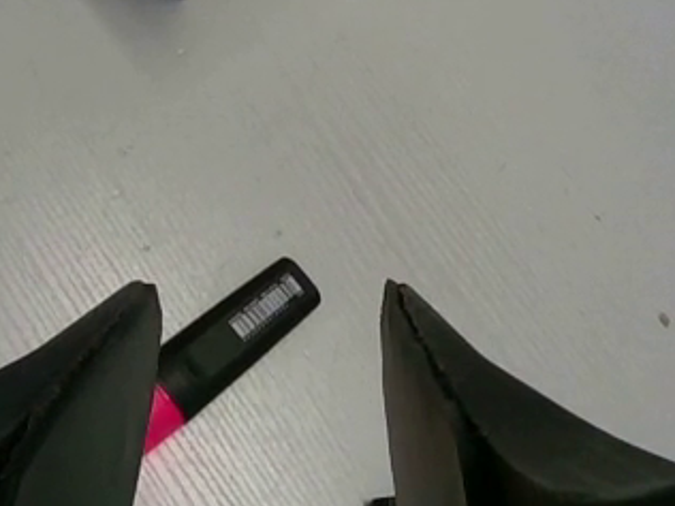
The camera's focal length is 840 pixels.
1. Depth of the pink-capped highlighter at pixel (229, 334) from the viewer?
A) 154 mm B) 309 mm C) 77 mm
B
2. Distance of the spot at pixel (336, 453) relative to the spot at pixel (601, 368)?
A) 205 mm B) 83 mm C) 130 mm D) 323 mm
C
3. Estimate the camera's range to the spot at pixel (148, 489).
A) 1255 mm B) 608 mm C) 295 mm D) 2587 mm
C
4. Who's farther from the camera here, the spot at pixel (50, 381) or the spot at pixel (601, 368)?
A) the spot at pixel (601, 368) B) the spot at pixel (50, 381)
A
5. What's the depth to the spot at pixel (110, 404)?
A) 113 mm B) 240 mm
A
